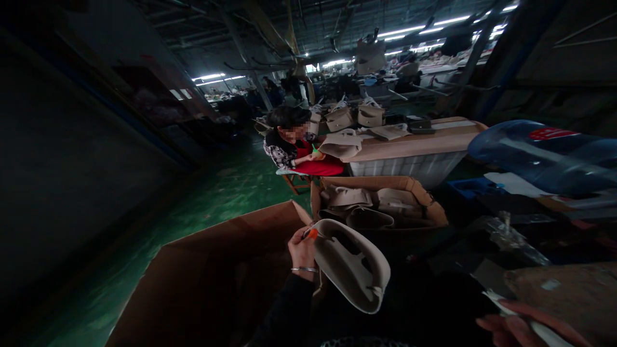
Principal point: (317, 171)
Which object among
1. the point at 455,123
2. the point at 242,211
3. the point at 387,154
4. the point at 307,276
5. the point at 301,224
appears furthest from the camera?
the point at 242,211

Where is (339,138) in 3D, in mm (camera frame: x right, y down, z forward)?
(134, -269, 926)

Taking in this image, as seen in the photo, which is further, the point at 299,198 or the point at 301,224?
the point at 299,198

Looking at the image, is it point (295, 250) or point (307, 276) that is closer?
point (307, 276)

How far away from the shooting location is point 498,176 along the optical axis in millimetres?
1195

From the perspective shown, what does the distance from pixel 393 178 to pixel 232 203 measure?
1.556 meters

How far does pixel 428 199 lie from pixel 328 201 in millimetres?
587

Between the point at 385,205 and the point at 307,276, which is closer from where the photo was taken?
the point at 307,276

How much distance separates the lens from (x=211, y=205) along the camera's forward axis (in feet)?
5.129

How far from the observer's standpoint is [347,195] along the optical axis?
101.1 centimetres

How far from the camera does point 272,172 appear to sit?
187.9 cm

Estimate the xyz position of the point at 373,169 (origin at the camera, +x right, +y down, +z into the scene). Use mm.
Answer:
(384, -21, 1039)

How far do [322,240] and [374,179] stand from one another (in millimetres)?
732

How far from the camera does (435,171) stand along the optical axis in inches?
42.31

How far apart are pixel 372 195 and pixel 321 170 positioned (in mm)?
437

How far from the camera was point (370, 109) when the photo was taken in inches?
52.01

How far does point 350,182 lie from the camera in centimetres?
108.7

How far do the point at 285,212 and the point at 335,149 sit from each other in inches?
23.37

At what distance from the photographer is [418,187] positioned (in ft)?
3.002

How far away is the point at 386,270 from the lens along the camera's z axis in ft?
1.107

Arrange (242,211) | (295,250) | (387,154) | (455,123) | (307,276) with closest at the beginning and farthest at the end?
1. (307,276)
2. (295,250)
3. (387,154)
4. (455,123)
5. (242,211)

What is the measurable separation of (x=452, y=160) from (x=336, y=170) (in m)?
0.767

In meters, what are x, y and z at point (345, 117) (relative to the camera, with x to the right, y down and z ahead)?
(0.262, -0.667, 1.402)
